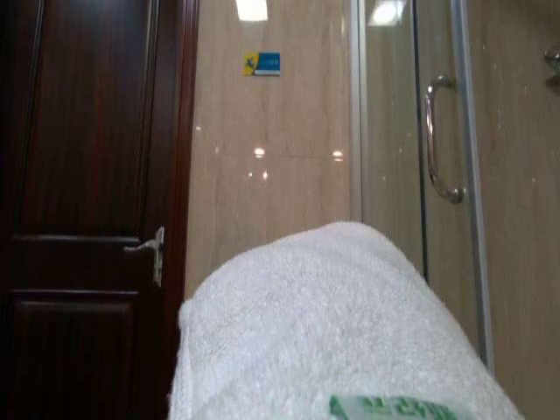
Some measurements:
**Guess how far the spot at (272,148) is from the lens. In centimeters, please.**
88.5 cm.

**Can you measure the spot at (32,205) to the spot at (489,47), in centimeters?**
158.9 cm.

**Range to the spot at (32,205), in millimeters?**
956 mm.

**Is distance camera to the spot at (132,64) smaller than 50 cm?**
No.

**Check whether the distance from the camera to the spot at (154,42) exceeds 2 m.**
No.

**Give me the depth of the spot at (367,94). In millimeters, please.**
882 mm.

